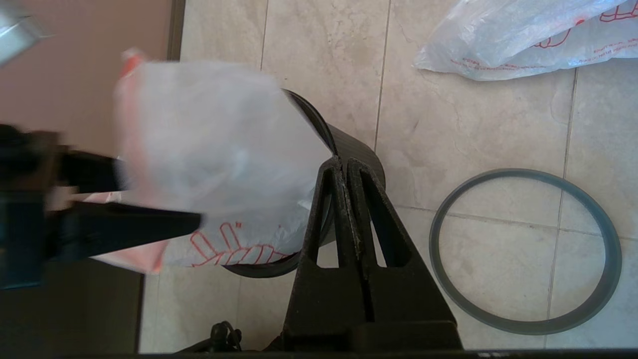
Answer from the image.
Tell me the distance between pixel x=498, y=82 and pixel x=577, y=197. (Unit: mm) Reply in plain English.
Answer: The estimated distance from pixel x=577, y=197 to pixel x=498, y=82 is 209 millimeters.
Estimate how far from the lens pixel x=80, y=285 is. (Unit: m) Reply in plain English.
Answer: Looking through the camera, pixel x=80, y=285 is about 0.840 meters away.
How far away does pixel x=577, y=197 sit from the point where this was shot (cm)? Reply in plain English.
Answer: Pixel x=577, y=197 appears at a camera distance of 45.7 centimeters.
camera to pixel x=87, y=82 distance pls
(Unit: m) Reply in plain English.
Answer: In camera coordinates, pixel x=87, y=82 has a depth of 0.734 meters.
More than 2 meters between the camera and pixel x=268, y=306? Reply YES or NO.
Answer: NO
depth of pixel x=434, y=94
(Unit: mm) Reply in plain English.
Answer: The distance from the camera to pixel x=434, y=94 is 563 millimeters.
